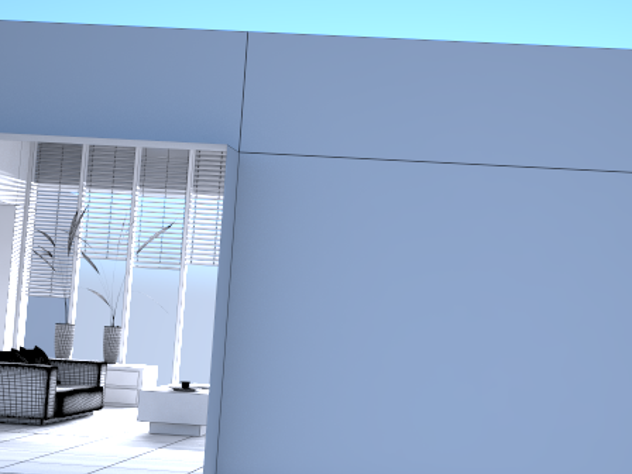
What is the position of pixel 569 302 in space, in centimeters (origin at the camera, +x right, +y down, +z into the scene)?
(167, 44, 811)

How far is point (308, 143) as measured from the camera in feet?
27.7

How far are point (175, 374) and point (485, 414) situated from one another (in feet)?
23.7

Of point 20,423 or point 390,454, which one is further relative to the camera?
point 20,423

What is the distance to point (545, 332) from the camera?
8.12 meters

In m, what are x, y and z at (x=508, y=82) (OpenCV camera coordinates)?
(1.29, -1.04, 8.27)

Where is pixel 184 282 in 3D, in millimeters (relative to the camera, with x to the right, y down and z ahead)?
(-1537, 537, 14888)

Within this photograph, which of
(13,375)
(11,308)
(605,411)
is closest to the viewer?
(605,411)

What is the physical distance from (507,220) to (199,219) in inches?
287

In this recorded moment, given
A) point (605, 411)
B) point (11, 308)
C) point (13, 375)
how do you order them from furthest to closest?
point (11, 308) → point (13, 375) → point (605, 411)

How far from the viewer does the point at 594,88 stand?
818 centimetres

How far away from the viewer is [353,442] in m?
8.25

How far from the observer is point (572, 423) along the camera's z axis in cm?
805

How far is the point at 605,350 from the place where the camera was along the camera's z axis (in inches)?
317

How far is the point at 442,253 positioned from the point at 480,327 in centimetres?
56

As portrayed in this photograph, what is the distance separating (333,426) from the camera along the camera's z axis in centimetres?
828

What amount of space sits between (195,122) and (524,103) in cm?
223

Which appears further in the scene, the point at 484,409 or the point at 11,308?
the point at 11,308

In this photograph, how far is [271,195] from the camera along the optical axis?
27.8 feet

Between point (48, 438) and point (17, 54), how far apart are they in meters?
3.53

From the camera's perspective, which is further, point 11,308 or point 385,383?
point 11,308

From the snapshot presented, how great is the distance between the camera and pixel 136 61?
866 centimetres

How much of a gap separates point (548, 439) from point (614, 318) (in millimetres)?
907
